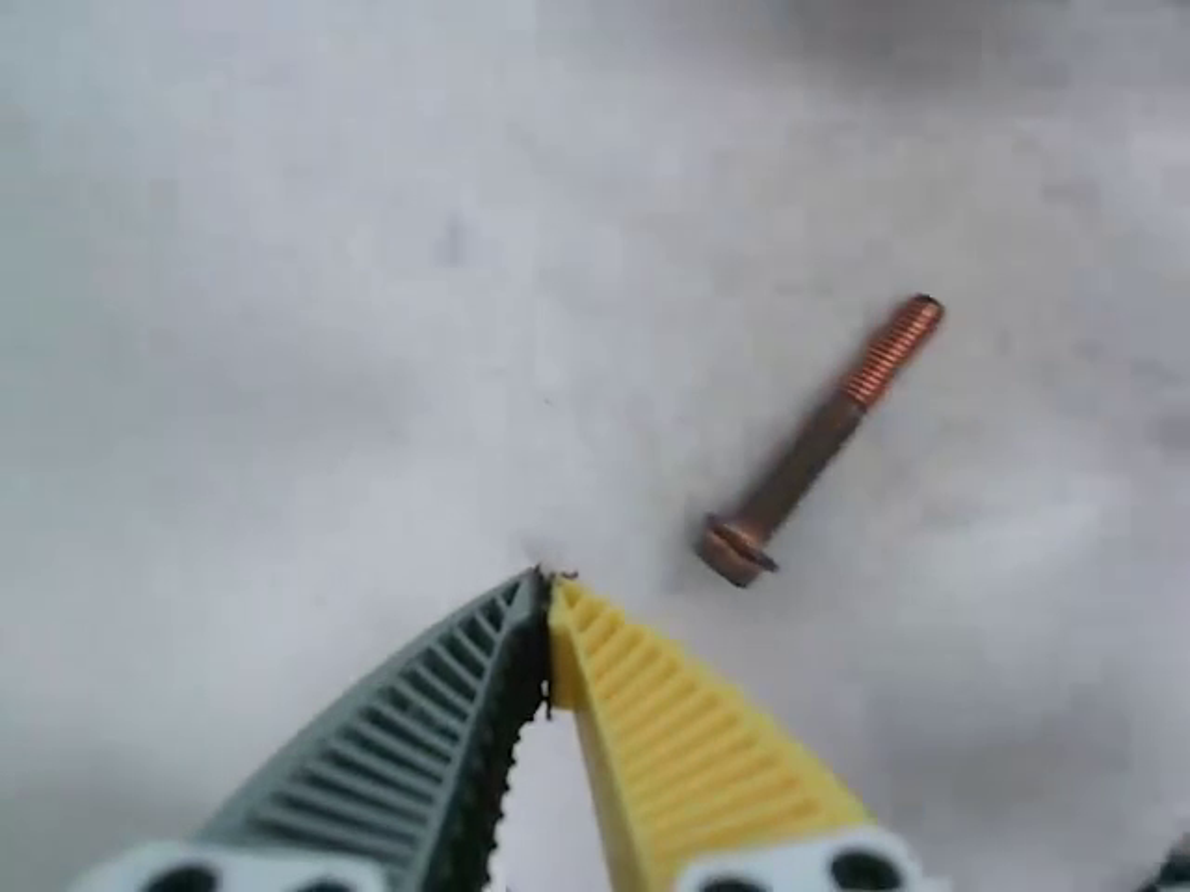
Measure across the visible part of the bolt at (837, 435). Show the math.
Physical size ≈ 7.7 cm
Edges: (715, 572), (942, 318)
Size in the image = sqrt((942 - 715)^2 + (572 - 318)^2) = 341 px
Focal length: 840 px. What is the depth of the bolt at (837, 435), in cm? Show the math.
Distance from the camera = focal length * physical size / size in the image = 840 * 7.7 / 341 = 19.0 cm
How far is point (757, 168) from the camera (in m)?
0.189
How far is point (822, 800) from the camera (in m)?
0.084
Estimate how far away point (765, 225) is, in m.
0.190
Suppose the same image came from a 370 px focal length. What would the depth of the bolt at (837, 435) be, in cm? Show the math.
Distance from the camera = focal length * physical size / size in the image = 370 * 7.7 / 341 = 8.4 cm
